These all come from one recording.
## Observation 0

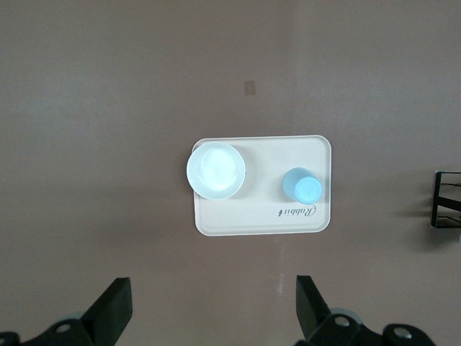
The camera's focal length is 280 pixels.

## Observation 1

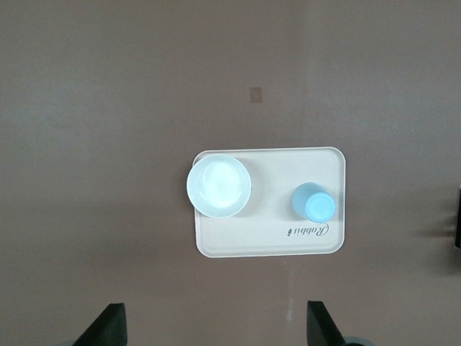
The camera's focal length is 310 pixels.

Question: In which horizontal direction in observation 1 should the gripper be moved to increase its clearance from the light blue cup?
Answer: Left

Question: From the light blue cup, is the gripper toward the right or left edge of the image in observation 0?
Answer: Left

